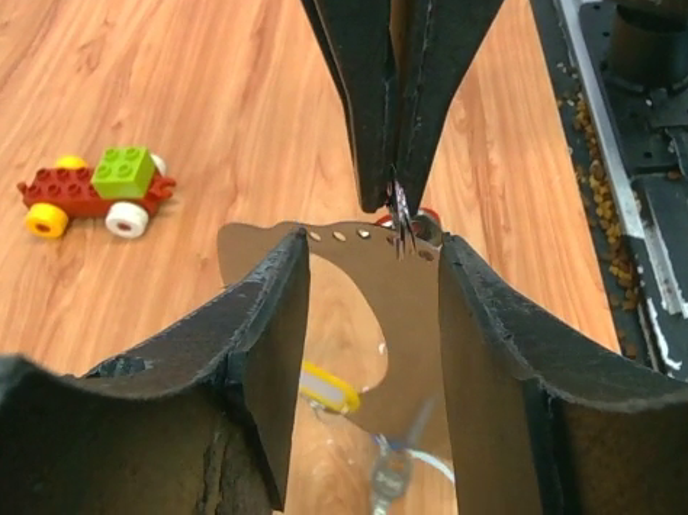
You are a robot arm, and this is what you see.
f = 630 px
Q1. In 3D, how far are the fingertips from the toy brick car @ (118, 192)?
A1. 33.8cm.

